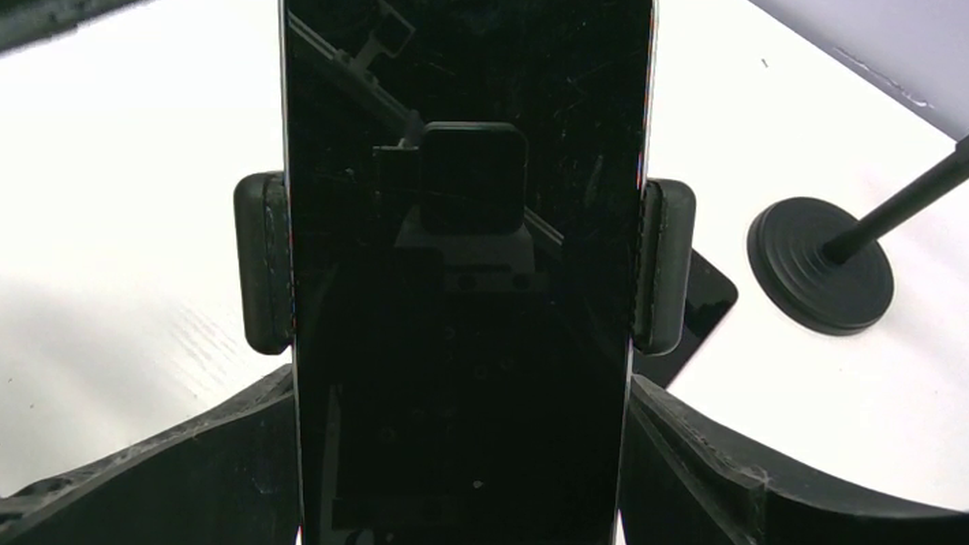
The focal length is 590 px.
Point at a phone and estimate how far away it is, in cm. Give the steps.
Pixel: (467, 89)
Opposite edges: (294, 308), (633, 308)
Size in the image = 633 - 294 = 339 px
True size ≈ 6.1 cm
Distance = focal length * true size / size in the image = 590 * 6.1 / 339 = 10.6 cm
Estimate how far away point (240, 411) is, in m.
0.109
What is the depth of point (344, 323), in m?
0.104
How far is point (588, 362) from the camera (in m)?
0.108
